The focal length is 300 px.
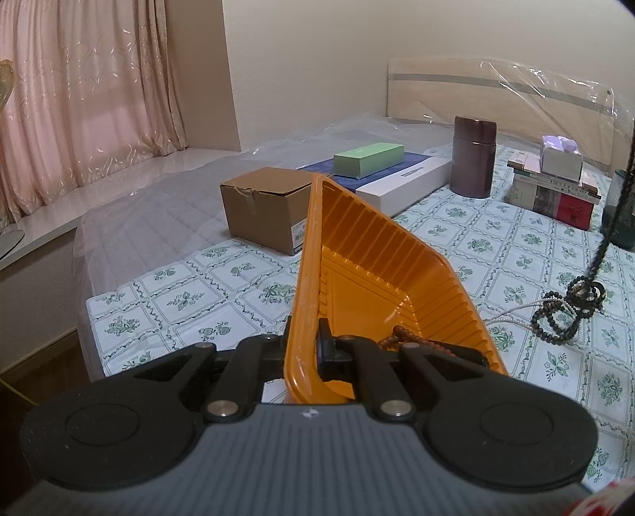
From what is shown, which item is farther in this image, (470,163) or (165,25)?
(165,25)

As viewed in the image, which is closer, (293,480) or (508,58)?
(293,480)

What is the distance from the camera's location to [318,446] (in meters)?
0.049

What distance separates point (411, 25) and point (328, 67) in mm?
774

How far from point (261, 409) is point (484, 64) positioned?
1990 millimetres

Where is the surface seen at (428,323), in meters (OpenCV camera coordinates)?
(0.132, 0.080, 0.304)

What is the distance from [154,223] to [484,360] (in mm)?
690

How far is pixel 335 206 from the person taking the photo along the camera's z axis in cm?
30.9

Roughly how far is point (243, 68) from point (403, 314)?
4.077 feet

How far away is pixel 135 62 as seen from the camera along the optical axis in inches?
49.57

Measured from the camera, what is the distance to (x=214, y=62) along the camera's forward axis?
1.117m

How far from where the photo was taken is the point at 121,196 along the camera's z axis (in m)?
0.913

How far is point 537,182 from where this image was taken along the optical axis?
1.644 ft

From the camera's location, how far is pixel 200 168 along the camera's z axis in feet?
3.442

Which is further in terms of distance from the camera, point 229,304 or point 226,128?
point 226,128

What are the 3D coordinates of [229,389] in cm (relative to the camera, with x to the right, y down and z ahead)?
(-2.0, 3.4, 6.6)

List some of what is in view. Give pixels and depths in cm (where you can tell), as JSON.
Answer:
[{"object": "black strand", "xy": [601, 255]}, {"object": "floral sheet", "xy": [496, 246], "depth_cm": 43.4}, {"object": "tray", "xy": [381, 278], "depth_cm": 34.9}]

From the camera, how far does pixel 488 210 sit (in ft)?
1.813
